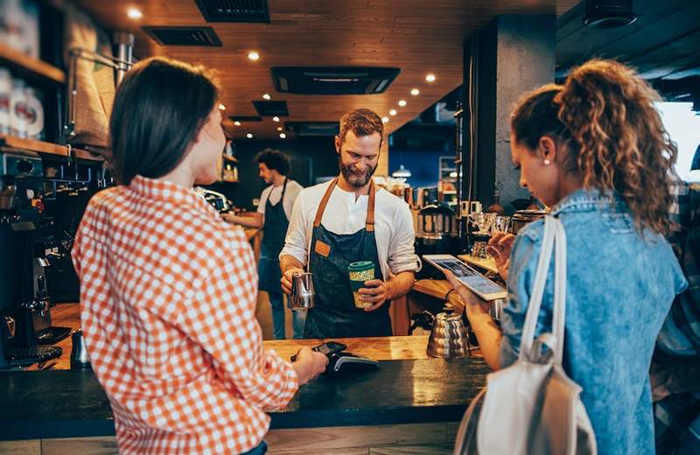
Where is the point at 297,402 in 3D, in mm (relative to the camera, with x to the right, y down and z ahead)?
(-139, 467, 1282)

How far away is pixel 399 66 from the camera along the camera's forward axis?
4992 millimetres

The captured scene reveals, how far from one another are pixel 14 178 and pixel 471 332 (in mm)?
1970

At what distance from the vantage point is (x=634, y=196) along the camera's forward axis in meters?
0.98

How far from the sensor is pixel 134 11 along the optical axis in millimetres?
3002

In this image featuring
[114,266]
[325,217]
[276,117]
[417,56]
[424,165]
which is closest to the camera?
[114,266]

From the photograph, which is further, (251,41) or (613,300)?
(251,41)

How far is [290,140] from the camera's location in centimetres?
1295

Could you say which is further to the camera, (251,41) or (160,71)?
(251,41)

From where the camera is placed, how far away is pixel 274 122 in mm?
9234

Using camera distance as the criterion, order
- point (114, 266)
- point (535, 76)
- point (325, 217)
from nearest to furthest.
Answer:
1. point (114, 266)
2. point (325, 217)
3. point (535, 76)

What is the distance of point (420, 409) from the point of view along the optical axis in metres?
1.26

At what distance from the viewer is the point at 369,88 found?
510 centimetres

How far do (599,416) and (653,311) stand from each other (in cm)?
25

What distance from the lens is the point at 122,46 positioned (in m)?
2.50

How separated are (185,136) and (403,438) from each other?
105 centimetres

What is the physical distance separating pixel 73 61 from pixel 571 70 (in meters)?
1.18

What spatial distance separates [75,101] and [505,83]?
310cm

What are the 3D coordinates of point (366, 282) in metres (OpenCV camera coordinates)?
(0.06, 0.21, 1.86)

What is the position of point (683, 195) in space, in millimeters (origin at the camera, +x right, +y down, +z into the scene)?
(893, -85, 1282)

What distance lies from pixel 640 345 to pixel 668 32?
555 centimetres

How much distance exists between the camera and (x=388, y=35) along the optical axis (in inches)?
157

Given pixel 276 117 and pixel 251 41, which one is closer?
pixel 251 41
